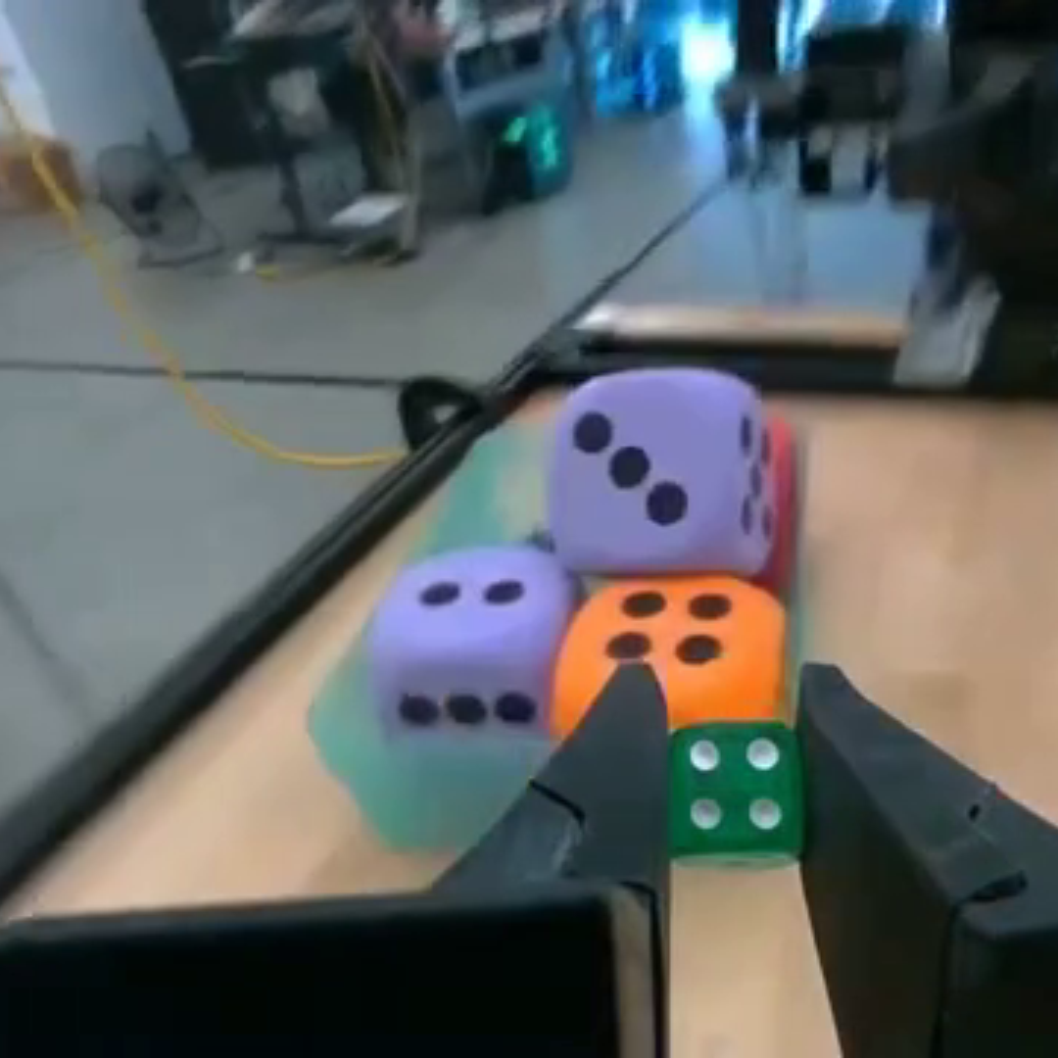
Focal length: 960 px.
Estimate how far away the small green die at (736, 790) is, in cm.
9.2
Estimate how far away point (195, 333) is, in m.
3.636
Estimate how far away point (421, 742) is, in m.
0.356
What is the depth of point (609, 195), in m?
4.606
